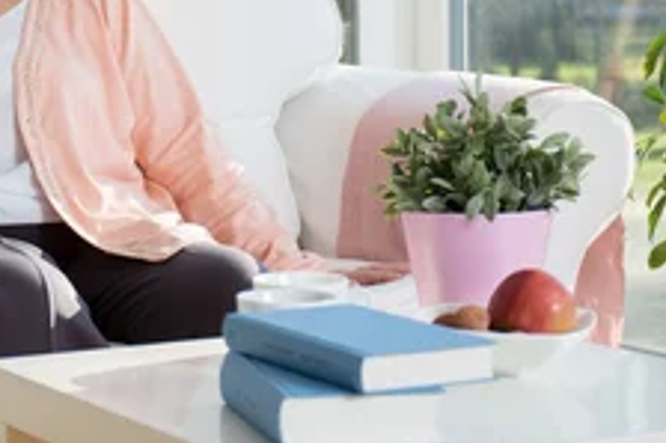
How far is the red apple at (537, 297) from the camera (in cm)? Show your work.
Endpoints: (487, 306), (577, 306)
True size ≈ 8.5 cm
Size in pixels = 577 - 487 = 90 px
Focal length ≈ 2060 px
Distance = focal length * true size / size in pixels = 2060 * 8.5 / 90 = 194.6 cm
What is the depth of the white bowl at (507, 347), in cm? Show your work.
Endpoints: (422, 319), (593, 323)
True size ≈ 16.2 cm
Size in pixels = sqrt((593 - 422)^2 + (323 - 319)^2) = 171 px
Distance = focal length * true size / size in pixels = 2060 * 16.2 / 171 = 195.2 cm
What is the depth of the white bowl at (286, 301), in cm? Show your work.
Endpoints: (236, 303), (337, 296)
True size ≈ 9.9 cm
Size in pixels = sqrt((337 - 236)^2 + (303 - 296)^2) = 101 px
Distance = focal length * true size / size in pixels = 2060 * 9.9 / 101 = 201.9 cm
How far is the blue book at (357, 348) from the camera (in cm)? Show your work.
Endpoints: (227, 316), (487, 380)
True size ≈ 22.6 cm
Size in pixels = sqrt((487 - 227)^2 + (380 - 316)^2) = 268 px
Distance = focal length * true size / size in pixels = 2060 * 22.6 / 268 = 173.7 cm
